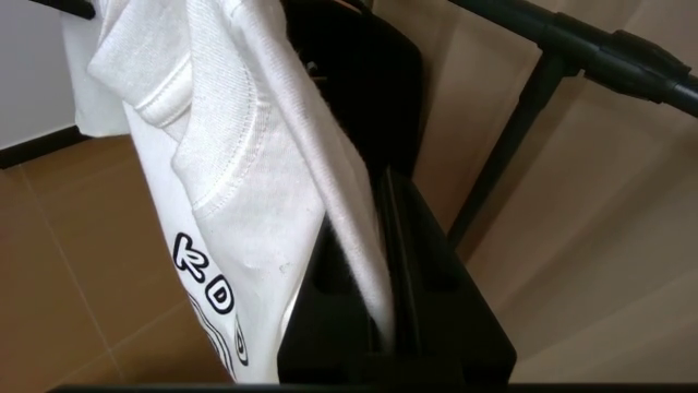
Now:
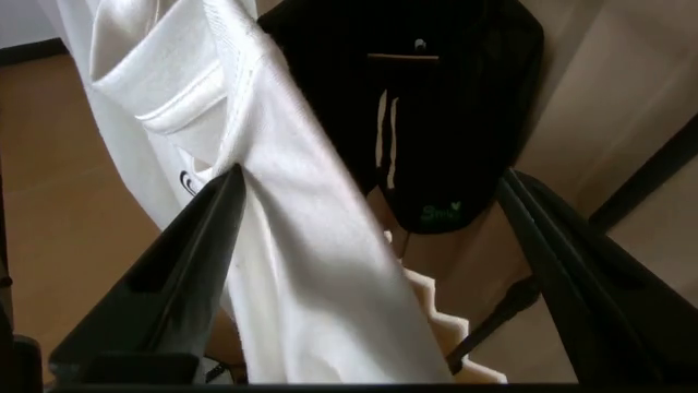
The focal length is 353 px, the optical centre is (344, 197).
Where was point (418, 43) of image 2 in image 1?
[310, 65]
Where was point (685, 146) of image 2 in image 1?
[511, 142]
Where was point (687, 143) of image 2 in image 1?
[512, 139]
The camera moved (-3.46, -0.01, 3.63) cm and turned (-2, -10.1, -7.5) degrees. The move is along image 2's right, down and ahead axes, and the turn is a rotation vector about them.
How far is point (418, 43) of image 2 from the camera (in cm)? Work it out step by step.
Same point in image 1: (310, 65)
Lens distortion: small
With the camera's turn undone = (310, 65) rotated by (2, 10.1, 7.5) degrees = (391, 51)
Shift in x = 391 - 418 = -27 px
Pixels from centre = 391 - 344 = 47 px
Depth = (focal length · move right - pixels from centre · move ahead) / shift = (353 · (-3.46) - 47 · 3.63) / (-27) = (-1221.38 - 170.61) / (-27) = -1391.99 / (-27) = 51.6 cm
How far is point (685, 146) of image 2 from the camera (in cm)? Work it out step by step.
Same point in image 1: (511, 142)
Lens distortion: too large to triangulate
Estimated depth ≈ 24.7 cm
